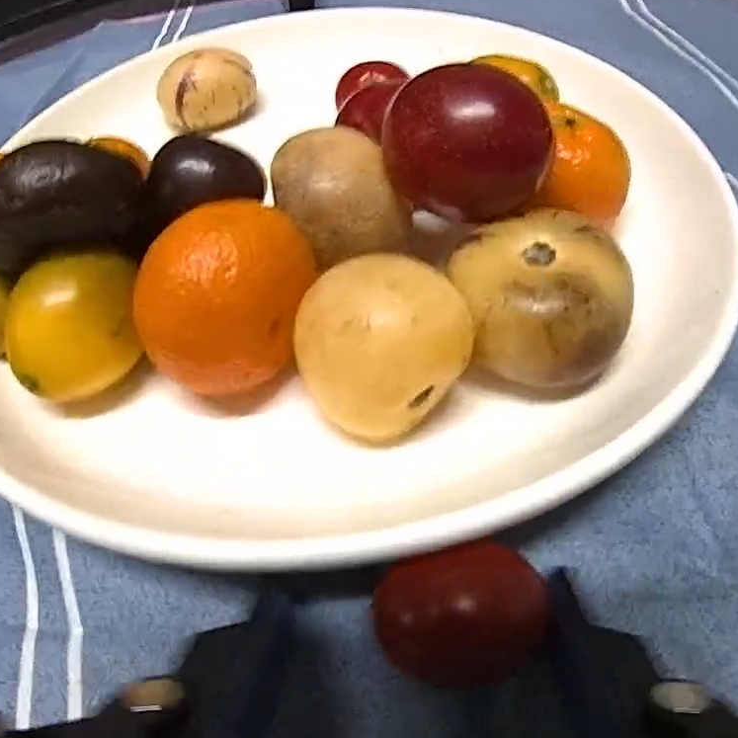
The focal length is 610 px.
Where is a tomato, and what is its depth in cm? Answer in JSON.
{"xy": [461, 615], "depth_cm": 9.8}
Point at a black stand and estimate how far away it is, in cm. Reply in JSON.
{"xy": [28, 4], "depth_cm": 29.3}
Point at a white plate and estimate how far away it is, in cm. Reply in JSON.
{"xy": [170, 477], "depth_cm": 13.2}
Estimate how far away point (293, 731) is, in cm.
10.8
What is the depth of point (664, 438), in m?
0.146
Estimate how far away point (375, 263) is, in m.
0.121
